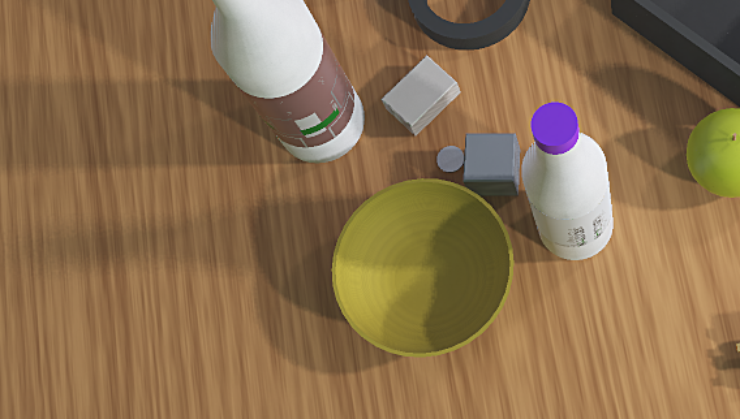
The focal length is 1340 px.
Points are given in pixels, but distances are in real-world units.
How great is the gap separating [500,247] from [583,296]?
76 millimetres

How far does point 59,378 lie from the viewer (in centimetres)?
112.5

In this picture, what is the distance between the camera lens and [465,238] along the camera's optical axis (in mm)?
1080

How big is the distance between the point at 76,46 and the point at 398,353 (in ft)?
1.403

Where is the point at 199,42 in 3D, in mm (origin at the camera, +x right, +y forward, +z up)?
(-150, 1190, 148)

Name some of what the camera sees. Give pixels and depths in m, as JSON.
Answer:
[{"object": "bottle", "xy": [567, 185], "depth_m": 0.913}]

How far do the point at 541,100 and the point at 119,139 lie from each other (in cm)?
36.9

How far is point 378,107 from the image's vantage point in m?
1.138

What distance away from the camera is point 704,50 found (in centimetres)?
103.2

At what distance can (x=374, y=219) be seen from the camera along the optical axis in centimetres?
108.2

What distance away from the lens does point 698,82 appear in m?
1.086

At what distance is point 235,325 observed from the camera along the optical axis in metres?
1.107

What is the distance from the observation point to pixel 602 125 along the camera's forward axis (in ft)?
3.585

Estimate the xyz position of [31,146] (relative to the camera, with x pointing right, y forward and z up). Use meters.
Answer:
(-0.299, 1.194, 0.056)
